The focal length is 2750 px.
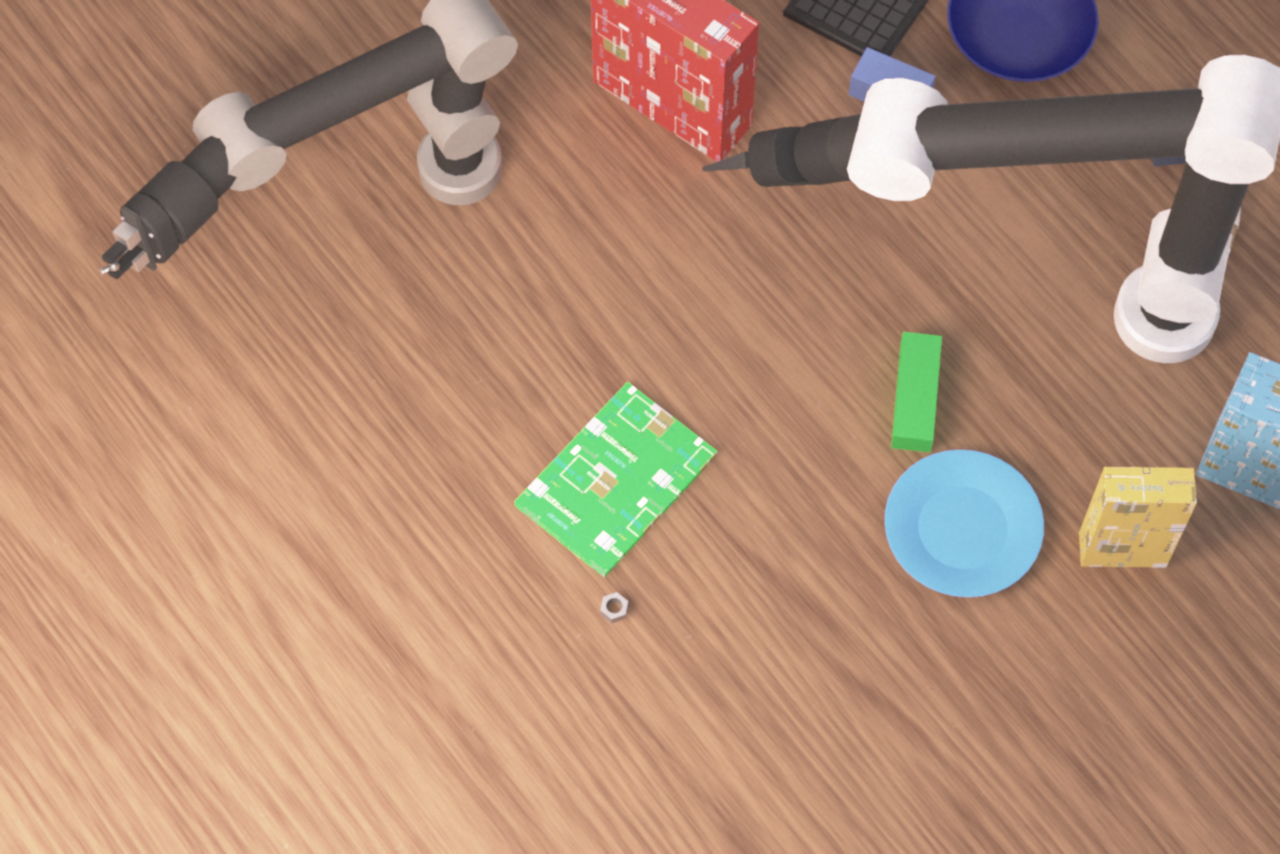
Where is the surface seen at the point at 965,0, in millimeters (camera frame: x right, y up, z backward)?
(366, 479, -3085)

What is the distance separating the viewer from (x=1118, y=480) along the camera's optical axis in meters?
2.68

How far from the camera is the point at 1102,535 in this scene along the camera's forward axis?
108.26 inches

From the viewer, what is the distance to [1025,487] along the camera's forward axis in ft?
9.34

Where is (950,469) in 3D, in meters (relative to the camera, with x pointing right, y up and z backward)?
(0.324, -0.044, -2.861)

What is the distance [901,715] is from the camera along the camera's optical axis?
276.3cm

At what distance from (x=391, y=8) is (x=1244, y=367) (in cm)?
104.5

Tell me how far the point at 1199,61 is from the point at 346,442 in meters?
1.05

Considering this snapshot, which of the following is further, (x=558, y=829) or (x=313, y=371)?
(x=313, y=371)

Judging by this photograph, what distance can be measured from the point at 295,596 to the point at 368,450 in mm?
177

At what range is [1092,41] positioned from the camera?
9.977 ft

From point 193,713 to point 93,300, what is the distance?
48.6cm

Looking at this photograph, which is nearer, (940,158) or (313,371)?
(940,158)

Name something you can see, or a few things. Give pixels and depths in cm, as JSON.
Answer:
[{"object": "nut", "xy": [610, 600], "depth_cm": 280.4}, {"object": "box", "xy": [680, 66], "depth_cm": 290.3}]

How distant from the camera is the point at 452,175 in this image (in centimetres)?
297.9

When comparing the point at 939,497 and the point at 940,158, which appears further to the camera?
the point at 939,497

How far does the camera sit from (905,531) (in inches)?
111.52

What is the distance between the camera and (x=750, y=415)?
2899 millimetres
